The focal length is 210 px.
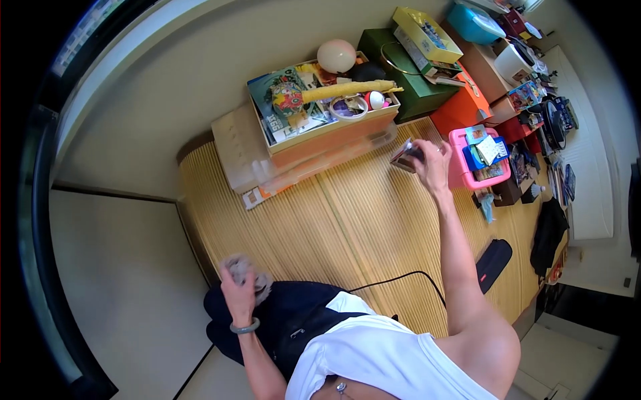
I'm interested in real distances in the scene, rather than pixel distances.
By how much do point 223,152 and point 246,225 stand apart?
0.229 m

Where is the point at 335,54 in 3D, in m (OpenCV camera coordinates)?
(0.010, -0.374, 0.387)

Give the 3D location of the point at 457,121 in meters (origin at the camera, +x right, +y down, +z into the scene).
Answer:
(0.413, -0.294, 0.533)

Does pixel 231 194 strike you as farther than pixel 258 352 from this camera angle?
Yes

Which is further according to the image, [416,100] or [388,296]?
[388,296]

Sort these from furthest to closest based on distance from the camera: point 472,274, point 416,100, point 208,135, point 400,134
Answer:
point 400,134 > point 208,135 > point 416,100 > point 472,274

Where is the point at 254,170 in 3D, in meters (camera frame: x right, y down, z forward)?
(-0.214, -0.110, 0.533)

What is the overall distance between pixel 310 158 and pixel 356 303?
0.423 metres

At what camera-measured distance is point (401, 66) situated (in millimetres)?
410

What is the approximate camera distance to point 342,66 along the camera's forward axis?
0.405 metres

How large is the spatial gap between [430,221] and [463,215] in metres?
0.143

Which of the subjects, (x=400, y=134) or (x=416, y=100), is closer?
(x=416, y=100)

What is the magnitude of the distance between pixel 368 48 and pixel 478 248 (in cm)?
79.5

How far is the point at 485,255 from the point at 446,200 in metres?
0.452

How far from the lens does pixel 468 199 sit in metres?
0.633

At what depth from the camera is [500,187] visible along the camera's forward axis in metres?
0.598

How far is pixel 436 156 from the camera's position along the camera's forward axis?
39.9 cm

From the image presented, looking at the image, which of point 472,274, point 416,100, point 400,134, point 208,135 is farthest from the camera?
point 400,134

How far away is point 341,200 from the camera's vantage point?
0.600 meters

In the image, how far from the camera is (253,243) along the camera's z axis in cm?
57.2

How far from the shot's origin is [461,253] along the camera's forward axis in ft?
1.163

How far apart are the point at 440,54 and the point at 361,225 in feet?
1.741

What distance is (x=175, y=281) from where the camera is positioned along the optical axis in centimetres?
127.5
